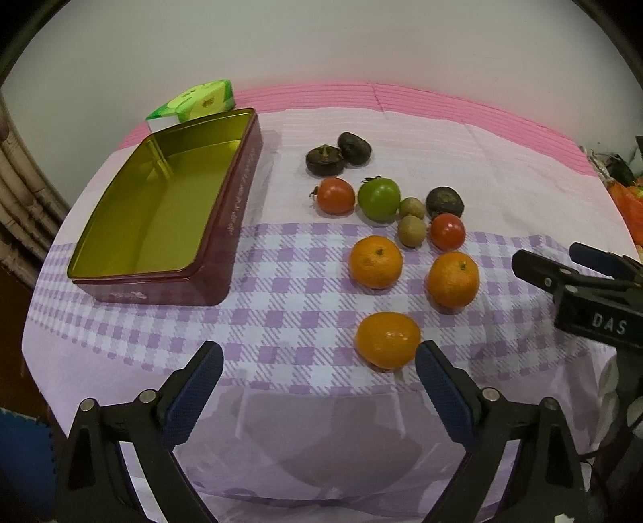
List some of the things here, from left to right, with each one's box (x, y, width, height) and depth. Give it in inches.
rectangular metal tin: [68, 109, 194, 196]; 8.7 in
red tomato: [311, 177, 44, 38]; 7.8 in
dark avocado: [338, 132, 34, 33]; 9.1 in
green tomato: [358, 177, 43, 45]; 7.5 in
dark avocado: [426, 187, 38, 32]; 7.8 in
red tomato: [429, 213, 36, 38]; 7.0 in

